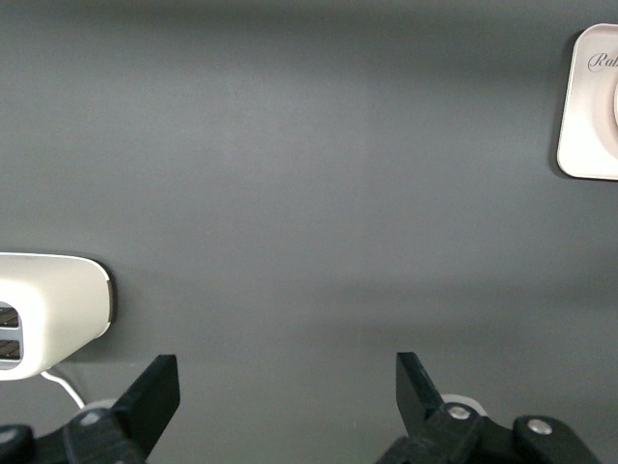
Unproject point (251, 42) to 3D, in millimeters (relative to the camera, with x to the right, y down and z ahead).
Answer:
(-91, -293, 562)

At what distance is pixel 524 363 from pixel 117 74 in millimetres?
804

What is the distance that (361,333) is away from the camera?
2.029ft

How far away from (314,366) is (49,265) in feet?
1.436

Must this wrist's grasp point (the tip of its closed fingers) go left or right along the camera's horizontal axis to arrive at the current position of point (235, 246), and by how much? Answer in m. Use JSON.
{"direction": "left", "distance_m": 0.113}

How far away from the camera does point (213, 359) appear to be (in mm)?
629

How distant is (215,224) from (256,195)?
0.264 ft

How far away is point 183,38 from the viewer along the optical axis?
0.563 metres

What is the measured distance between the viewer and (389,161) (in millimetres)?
582

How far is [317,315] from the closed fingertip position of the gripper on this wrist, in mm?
457

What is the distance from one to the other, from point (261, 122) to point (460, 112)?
0.306m

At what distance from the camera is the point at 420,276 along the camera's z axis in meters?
0.605

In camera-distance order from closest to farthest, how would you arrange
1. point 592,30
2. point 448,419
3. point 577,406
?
point 448,419 < point 592,30 < point 577,406

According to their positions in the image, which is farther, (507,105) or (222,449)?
(222,449)

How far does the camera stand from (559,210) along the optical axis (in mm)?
589

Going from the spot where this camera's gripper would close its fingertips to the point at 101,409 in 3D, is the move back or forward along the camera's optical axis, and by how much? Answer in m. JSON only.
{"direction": "back", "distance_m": 0.053}

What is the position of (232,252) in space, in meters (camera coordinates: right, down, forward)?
(-0.129, 0.027, 0.605)

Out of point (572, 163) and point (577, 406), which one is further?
point (577, 406)

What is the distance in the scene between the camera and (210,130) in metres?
0.580

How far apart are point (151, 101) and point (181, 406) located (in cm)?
50.7

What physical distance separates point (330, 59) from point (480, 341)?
1.678ft

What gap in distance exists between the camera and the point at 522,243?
59.6 cm

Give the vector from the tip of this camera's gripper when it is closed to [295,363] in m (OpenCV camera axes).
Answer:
(-0.017, 0.152, 0.462)

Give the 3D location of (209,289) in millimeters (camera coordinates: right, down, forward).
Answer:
(-169, 87, 614)

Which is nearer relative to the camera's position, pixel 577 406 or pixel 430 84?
pixel 430 84

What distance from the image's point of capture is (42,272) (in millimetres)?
516

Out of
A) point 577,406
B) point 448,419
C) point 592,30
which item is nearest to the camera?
point 448,419
